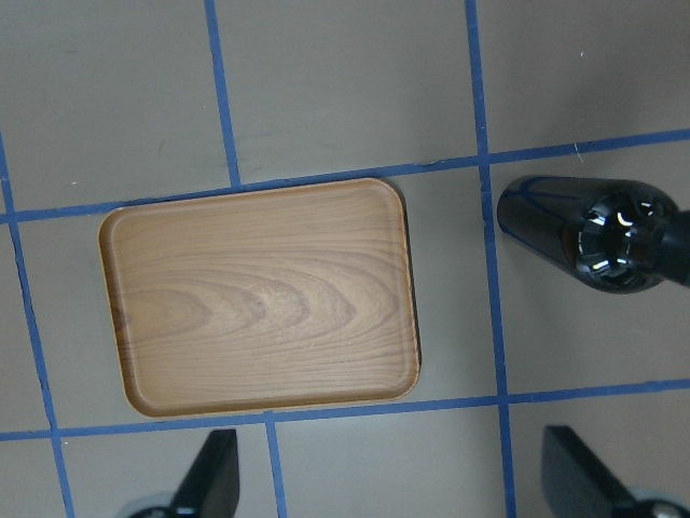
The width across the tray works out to 12.3 inches.
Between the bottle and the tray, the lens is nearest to the bottle.
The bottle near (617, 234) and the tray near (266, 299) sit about 13.0 inches from each other.
